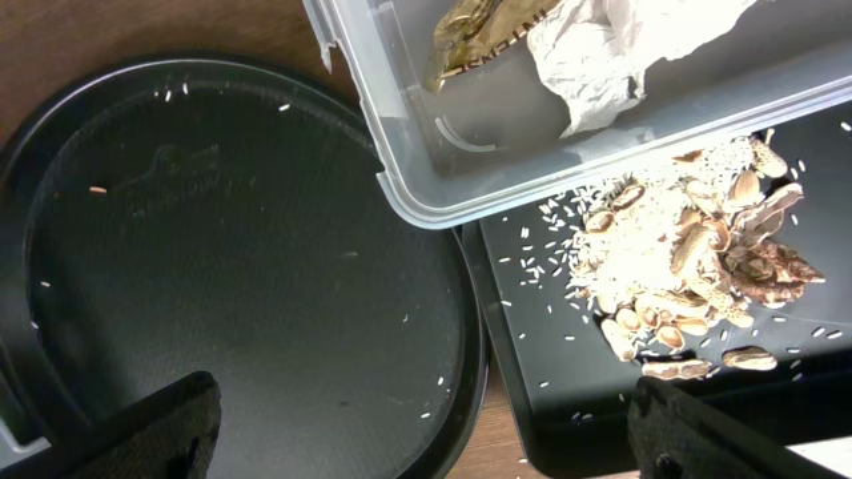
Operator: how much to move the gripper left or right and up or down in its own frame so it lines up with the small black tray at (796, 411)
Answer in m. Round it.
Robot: It's 0.23 metres to the right and 0.13 metres down in the gripper's frame.
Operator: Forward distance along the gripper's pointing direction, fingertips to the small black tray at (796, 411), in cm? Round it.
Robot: Approx. 12 centimetres.
